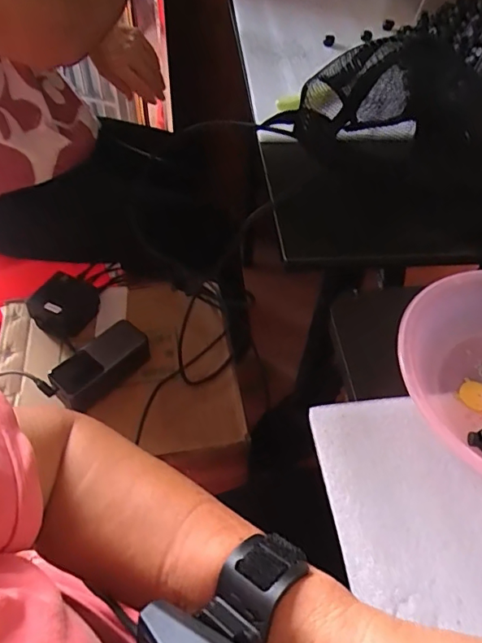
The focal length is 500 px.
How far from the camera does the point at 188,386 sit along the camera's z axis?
0.67m

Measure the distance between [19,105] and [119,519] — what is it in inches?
23.55

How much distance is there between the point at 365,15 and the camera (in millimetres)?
807

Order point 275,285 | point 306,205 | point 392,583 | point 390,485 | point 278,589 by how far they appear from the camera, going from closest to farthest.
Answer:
point 278,589 < point 392,583 < point 390,485 < point 306,205 < point 275,285

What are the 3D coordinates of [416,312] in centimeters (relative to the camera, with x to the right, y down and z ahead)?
(13.2, -0.7, 37.5)

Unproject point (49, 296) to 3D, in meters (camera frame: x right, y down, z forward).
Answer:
(-0.271, -0.036, 0.698)

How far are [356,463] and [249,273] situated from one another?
3.813 feet

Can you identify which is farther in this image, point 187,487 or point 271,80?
point 271,80

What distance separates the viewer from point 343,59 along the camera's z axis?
1.565 ft

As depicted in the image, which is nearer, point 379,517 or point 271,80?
point 379,517

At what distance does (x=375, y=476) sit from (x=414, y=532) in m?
0.04

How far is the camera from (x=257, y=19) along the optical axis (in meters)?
0.88

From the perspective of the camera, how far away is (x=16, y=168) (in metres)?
0.70

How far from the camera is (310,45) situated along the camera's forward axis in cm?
75.6

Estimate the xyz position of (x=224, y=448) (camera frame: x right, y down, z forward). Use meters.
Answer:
(-0.021, 0.160, 0.630)

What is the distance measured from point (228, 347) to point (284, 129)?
0.30 m

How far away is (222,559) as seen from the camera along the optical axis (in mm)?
266

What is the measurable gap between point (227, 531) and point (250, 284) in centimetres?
121.9

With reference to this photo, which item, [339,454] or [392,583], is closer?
[392,583]

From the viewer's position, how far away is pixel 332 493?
1.047 ft

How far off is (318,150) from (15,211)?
1.609 feet

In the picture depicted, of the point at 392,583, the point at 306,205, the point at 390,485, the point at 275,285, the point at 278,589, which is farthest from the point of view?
the point at 275,285

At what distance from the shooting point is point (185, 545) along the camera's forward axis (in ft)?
0.90
